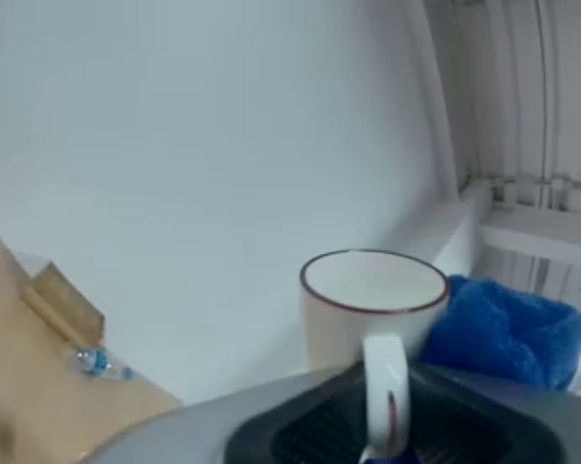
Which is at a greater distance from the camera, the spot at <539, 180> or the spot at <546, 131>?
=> the spot at <539, 180>
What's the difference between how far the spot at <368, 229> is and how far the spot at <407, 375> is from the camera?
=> 1.109m
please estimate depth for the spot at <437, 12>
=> 0.936m
